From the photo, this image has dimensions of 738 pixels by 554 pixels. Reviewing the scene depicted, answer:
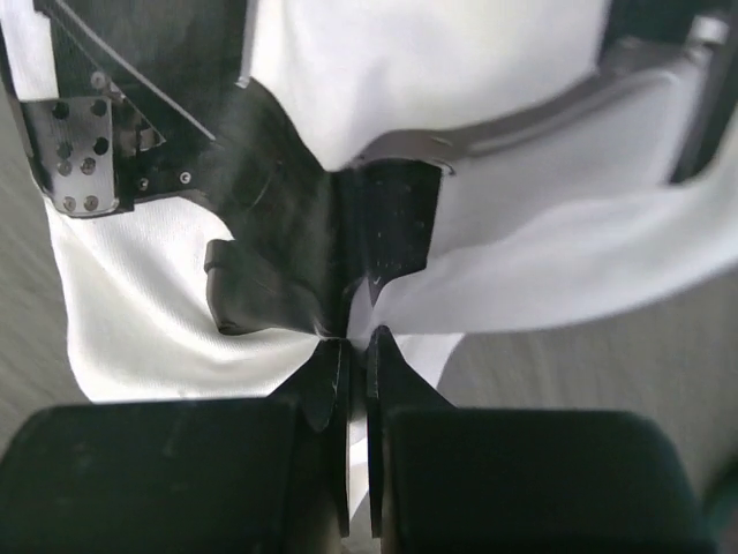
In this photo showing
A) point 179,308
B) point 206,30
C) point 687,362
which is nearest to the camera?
point 206,30

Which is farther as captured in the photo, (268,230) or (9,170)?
(9,170)

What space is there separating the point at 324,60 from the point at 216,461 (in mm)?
93

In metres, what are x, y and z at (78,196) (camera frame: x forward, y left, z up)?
(0.114, 0.075, 0.020)

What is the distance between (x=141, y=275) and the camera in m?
0.12

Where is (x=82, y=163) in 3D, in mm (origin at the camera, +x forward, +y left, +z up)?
(111, 72, 28)

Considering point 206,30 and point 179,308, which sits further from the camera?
point 179,308

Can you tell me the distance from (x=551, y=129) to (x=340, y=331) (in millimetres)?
77

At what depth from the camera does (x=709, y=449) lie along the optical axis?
234mm

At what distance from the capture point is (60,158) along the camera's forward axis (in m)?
0.11

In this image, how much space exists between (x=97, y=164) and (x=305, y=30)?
0.200ft

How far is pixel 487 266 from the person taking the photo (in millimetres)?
139

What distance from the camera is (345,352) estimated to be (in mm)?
111

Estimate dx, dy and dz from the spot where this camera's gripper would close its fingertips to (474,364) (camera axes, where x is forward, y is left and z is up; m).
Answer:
(0.042, -0.047, -0.019)

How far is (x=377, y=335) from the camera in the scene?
12.7cm

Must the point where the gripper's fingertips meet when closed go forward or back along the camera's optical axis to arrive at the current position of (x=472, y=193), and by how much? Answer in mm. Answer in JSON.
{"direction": "back", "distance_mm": 27}

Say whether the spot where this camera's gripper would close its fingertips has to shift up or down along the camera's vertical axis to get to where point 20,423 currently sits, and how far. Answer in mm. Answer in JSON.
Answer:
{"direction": "down", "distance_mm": 48}

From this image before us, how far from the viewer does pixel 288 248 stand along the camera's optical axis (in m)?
0.11

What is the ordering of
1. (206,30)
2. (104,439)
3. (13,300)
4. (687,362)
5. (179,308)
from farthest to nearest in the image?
1. (687,362)
2. (13,300)
3. (179,308)
4. (206,30)
5. (104,439)

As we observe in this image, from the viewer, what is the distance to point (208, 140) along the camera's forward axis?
0.348 ft

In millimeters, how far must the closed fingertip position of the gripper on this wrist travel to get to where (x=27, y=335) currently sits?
134

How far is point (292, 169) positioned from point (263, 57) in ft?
0.08

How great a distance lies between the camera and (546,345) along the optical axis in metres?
0.19

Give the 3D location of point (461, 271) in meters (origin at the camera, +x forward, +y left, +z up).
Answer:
(0.136, -0.027, 0.001)

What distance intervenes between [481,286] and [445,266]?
1.8cm

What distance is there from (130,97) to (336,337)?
76 mm

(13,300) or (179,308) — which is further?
(13,300)
